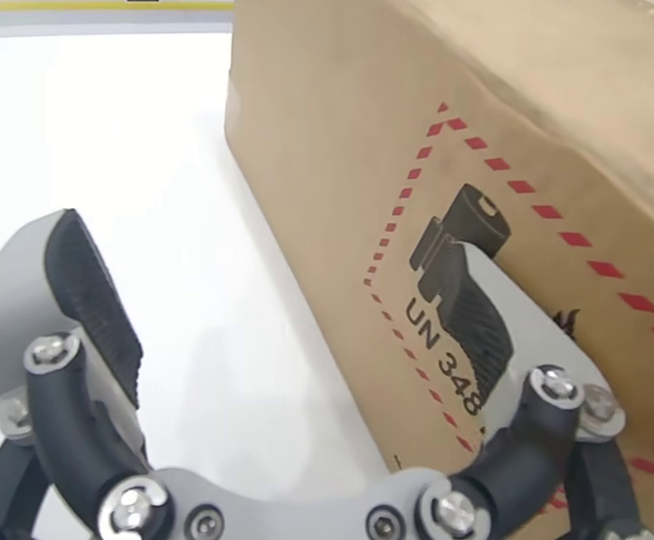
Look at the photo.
The range from the camera to pixel 559,142 is 9.8 centimeters.
Between pixel 219,63 and pixel 382,27, the one more in the foreground is pixel 382,27.
Pixel 274,491 is at a depth of 18.7 centimeters.
Relative to the camera, pixel 198,337 sits at a depth of 21.9 centimeters.
In this image, the depth of pixel 319,405 is roughly 21.4 centimeters.
